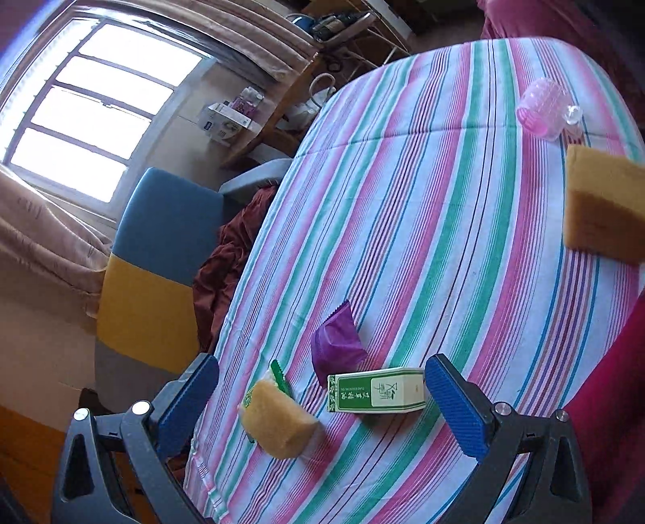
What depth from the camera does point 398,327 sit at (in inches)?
7.50

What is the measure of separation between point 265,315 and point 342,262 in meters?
0.15

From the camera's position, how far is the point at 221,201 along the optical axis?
0.86 m

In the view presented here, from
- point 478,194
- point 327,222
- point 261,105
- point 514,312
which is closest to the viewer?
point 514,312

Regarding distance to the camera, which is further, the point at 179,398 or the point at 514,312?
the point at 514,312

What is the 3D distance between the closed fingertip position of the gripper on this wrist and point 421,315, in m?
0.09

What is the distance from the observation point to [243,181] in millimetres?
689

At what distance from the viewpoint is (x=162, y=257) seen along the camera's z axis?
789mm

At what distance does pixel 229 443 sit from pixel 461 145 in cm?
50.3

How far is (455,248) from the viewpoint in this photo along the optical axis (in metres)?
0.17

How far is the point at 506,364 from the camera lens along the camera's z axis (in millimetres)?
118

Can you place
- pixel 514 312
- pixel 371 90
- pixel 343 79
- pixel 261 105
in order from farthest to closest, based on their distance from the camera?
pixel 343 79 > pixel 261 105 > pixel 371 90 > pixel 514 312

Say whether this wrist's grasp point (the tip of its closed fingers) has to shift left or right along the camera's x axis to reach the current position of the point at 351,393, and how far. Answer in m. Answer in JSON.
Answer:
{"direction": "right", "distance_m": 0.021}

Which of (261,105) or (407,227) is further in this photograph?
(261,105)

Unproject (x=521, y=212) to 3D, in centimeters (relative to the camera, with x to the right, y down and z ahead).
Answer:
(14.7, -5.2, 13.3)

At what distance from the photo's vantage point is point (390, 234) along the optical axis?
0.23m

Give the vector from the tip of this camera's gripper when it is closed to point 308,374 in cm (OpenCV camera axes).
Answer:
(-1.4, 6.0, 11.9)

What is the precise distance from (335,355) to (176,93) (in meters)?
1.50

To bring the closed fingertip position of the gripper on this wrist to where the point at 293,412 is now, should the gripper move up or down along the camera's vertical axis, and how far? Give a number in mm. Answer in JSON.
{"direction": "down", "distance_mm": 81}

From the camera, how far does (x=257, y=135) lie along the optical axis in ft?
2.30

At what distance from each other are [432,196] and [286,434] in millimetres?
252

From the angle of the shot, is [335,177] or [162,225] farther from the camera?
[162,225]

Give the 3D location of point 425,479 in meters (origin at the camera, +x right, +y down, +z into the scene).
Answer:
(0.075, 0.141, 0.123)

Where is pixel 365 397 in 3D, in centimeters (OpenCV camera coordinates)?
(3.1, 7.9, 15.7)

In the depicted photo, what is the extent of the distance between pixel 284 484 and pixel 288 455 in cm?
6.8

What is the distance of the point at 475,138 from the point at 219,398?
517 millimetres

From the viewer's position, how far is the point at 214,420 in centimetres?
37.2
